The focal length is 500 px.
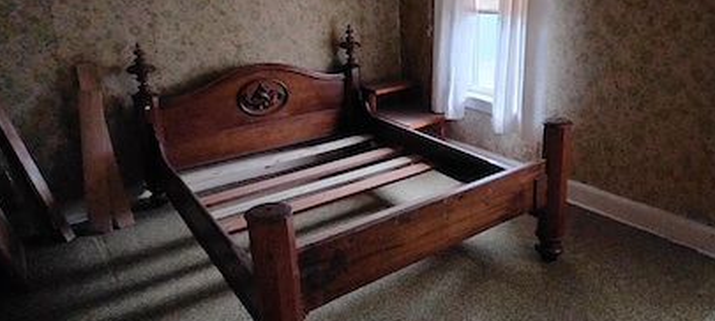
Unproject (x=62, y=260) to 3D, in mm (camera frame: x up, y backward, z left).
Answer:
(-454, -2530, 1357)

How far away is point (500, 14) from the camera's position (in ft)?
9.30

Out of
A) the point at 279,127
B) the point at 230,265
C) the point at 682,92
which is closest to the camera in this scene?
the point at 230,265

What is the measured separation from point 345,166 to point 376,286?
73 centimetres

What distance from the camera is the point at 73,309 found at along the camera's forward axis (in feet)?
7.11

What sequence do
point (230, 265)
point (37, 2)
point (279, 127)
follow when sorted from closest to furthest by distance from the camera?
1. point (230, 265)
2. point (37, 2)
3. point (279, 127)

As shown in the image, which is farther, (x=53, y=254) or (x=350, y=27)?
(x=350, y=27)

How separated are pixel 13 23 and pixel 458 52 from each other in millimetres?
2397

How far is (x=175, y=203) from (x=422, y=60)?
1.99 metres

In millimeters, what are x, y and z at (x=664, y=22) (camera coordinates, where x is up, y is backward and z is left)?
(646, -2182, -1437)

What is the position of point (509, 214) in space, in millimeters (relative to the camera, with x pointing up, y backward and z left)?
(-226, -2096, -647)

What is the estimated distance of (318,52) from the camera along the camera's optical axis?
340 cm

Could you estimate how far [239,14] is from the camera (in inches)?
120

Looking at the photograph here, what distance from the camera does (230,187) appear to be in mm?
2777

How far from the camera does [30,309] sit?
218 centimetres

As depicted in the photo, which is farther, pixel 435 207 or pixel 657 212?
pixel 657 212

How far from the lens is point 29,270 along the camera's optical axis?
2.45 metres

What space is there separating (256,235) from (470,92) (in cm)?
233

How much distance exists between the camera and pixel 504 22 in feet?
9.26

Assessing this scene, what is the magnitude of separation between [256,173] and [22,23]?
133cm

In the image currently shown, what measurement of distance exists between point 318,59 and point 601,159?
6.24ft

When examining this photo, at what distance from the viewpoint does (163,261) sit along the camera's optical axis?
2486mm

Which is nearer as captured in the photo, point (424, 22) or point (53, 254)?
point (53, 254)
